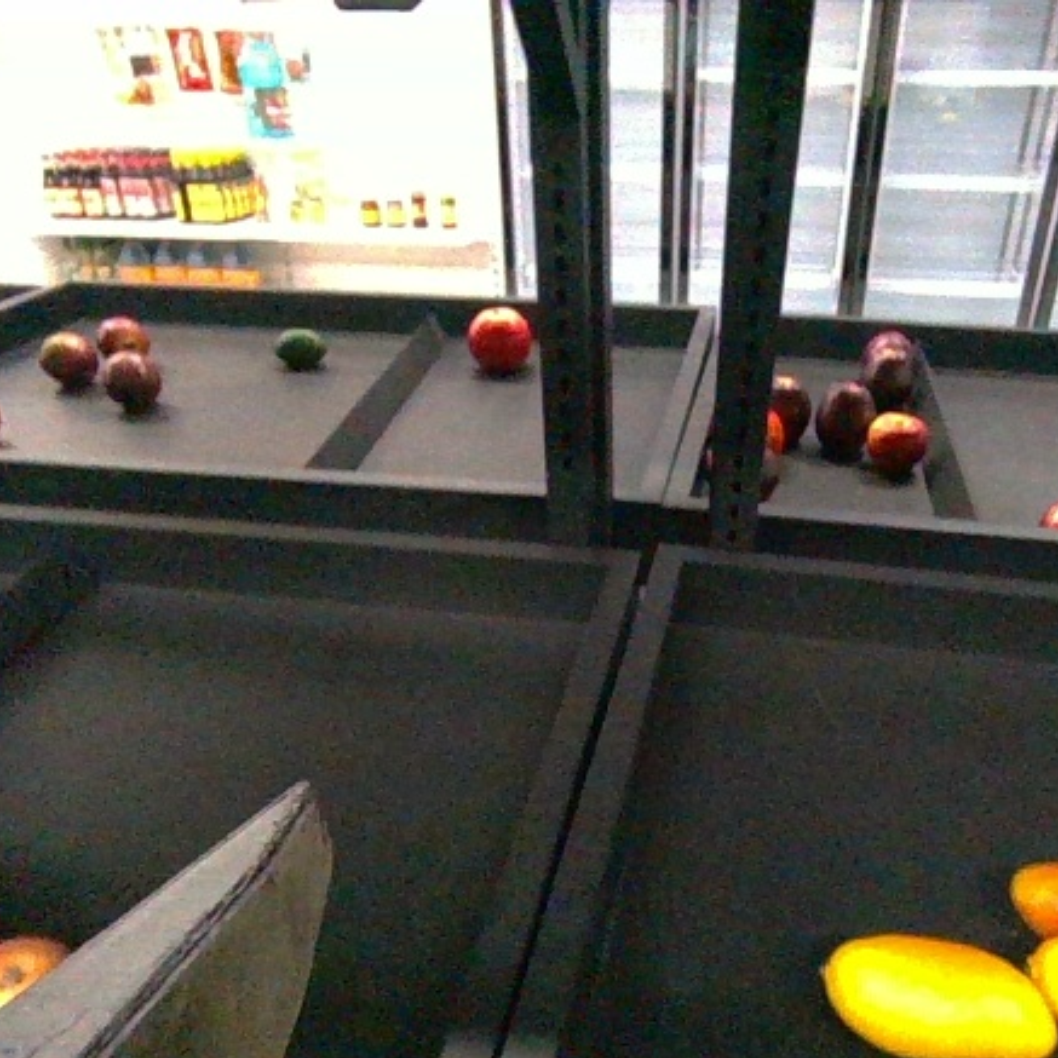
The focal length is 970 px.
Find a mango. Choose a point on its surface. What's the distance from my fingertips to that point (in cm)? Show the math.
Where the fingertips would meet: at (701, 809), depth ~ 10.0 cm
Mango: at (940, 1003), depth ~ 50.4 cm
Ahead = object depth - fingertip depth = 50.4 - 10.0 = 40.4 cm
Right of the fingertips ~ 15.8 cm
Down from the fingertips ~ 19.4 cm
Total distance = sqrt(ahead**2 + right**2 + down**2) = sqrt(40.4**2 + 15.8**2 + 19.4**2) = 47.5 cm
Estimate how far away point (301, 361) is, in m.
1.49
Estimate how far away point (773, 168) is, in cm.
72.3
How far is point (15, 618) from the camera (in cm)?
86.8
